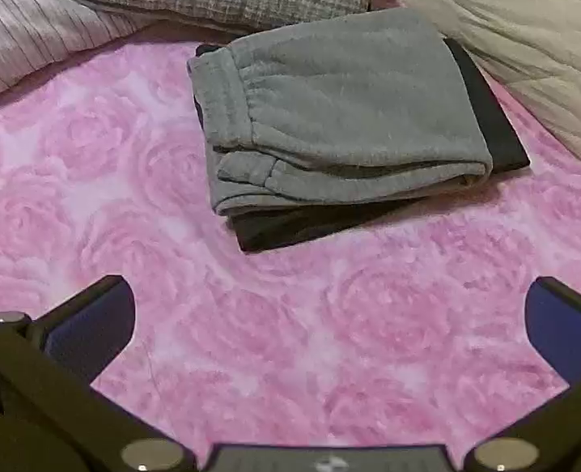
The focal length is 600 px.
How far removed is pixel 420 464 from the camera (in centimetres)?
6.5

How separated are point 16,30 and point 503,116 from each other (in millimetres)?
579

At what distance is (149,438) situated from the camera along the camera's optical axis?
0.070 meters

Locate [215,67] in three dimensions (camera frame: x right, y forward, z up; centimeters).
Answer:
(-7.8, 59.3, 17.0)

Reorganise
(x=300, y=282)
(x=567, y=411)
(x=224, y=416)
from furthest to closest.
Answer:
(x=300, y=282) > (x=224, y=416) > (x=567, y=411)

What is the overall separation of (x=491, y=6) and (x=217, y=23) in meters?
0.332

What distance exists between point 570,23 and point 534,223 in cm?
21.9

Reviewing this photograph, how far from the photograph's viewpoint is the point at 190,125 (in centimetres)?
66.2

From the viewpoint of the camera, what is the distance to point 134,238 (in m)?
0.584

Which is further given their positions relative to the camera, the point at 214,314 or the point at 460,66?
the point at 460,66

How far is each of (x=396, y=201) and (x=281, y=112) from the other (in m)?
0.145

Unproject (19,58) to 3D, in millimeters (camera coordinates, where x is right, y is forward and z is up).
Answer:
(-333, 656, 203)

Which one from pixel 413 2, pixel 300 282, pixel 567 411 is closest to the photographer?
pixel 567 411

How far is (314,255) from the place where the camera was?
0.574 metres

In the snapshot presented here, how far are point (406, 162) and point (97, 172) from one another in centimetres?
32.6

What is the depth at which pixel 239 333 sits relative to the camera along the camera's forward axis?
0.531 meters

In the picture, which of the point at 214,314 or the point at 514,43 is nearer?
the point at 214,314

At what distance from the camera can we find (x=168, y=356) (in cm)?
51.9

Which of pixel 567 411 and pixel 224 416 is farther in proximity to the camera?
pixel 224 416

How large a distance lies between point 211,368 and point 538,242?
33.7cm

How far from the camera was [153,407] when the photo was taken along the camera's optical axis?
49.3 centimetres

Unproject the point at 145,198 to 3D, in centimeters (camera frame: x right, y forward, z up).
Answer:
(-15.0, 61.1, 3.6)

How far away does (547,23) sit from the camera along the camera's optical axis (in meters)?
0.586
